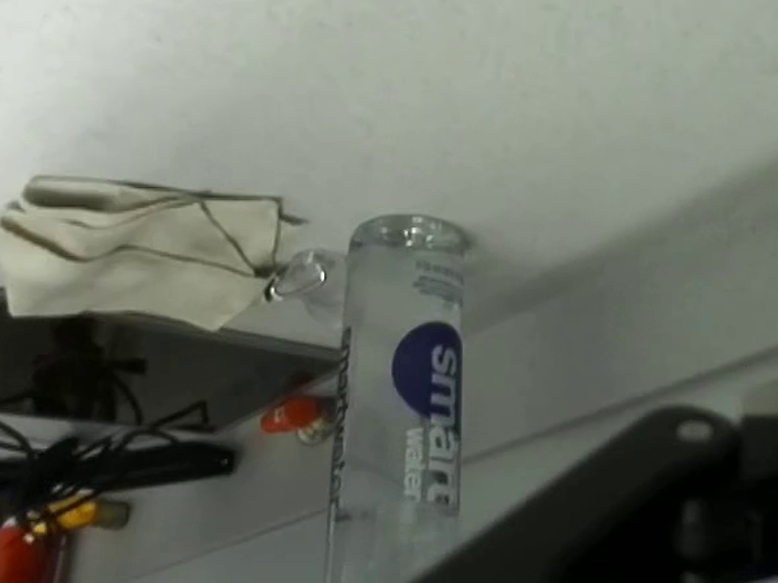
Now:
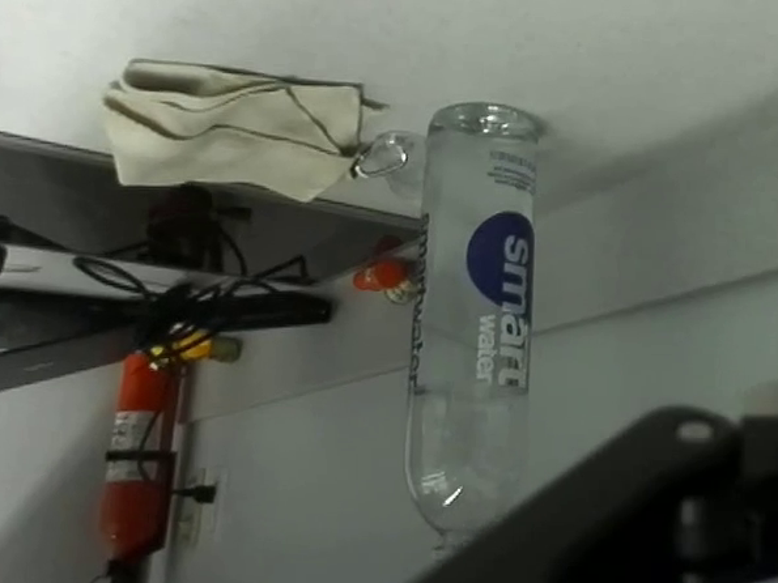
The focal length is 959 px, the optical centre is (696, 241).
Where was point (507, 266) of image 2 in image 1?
[435, 376]
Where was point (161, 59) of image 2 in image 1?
[67, 175]
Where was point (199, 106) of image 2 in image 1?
[105, 223]
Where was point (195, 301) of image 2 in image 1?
[80, 458]
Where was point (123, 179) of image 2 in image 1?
[14, 310]
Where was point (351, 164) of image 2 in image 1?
[265, 285]
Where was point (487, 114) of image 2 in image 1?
[410, 226]
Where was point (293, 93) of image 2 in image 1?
[207, 208]
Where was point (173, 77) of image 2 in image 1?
[79, 194]
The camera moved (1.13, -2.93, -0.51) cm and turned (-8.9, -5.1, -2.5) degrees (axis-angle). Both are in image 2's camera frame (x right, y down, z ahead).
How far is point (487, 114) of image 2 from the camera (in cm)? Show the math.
Same point in image 1: (410, 226)
Lens distortion: small
Corrected for the turn = (410, 226) rotated by (8.9, 5.1, 2.5) degrees = (501, 67)
Shift in y = 67 - 114 = -47 px
Pixels from centre = 67 - 241 = -174 px
Depth = (focal length × move down - pixels from centre × move ahead) / shift = (959 × (-2.93) - (-174) × (-0.51)) / (-47) = (-2809.87 - 88.74) / (-47) = -2898.61 / (-47) = 61.7 cm
